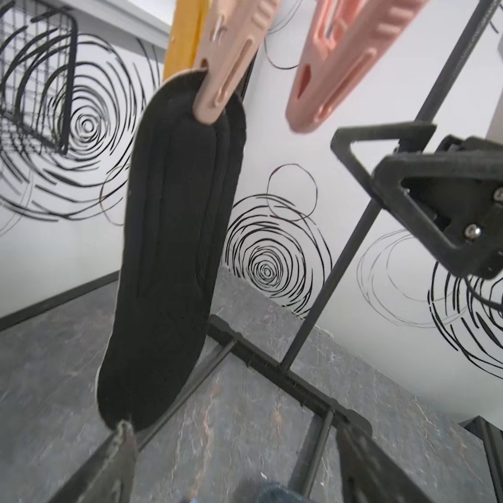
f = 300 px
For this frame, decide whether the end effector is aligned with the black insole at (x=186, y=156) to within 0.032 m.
No.
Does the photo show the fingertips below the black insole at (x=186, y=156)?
Yes.
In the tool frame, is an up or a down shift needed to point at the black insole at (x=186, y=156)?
Up.
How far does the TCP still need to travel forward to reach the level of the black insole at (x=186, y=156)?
10.0 cm.
